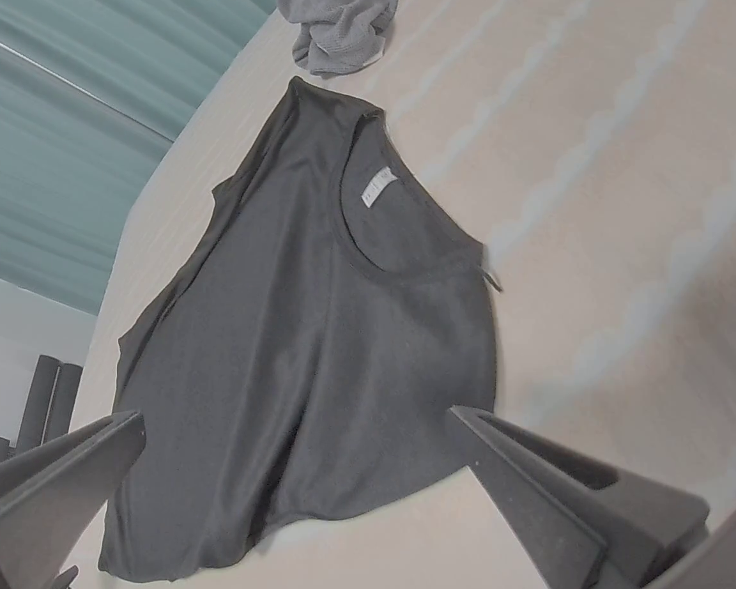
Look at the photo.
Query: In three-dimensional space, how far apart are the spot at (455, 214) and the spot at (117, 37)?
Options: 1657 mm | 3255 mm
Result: 1657 mm
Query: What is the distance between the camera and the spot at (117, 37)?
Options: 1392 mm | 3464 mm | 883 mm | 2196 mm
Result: 883 mm
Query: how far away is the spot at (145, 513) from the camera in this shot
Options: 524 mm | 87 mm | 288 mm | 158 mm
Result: 288 mm
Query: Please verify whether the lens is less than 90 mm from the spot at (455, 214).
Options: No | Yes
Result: No
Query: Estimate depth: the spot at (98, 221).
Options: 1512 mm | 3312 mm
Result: 1512 mm
